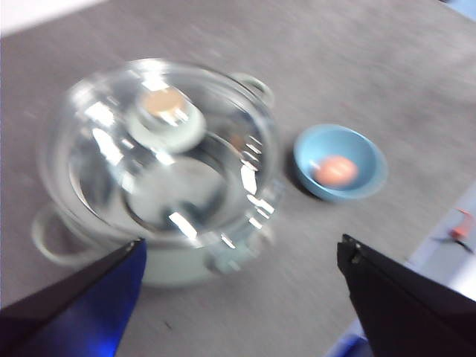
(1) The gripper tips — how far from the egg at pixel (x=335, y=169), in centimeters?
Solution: about 36.2 cm
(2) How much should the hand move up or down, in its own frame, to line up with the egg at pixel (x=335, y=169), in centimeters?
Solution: down 8.1 cm
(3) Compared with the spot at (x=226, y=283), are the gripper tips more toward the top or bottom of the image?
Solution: top
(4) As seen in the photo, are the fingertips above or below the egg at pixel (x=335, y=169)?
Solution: below
